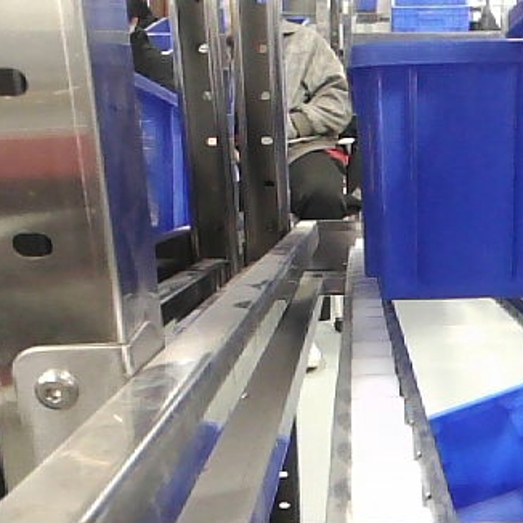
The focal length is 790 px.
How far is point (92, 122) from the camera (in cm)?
25.1
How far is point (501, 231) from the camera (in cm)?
55.9
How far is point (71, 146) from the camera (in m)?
0.252
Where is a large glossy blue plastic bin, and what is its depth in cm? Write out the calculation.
Location: (451, 207)
Edges: (440, 41), (461, 295)
Size in the image = √((461 - 440)² + (295 - 41)²) = 255 px
Actual size ≈ 17.4 cm
Depth = focal length · actual size / size in the image = 790 · 17.4 / 255 = 53.9 cm
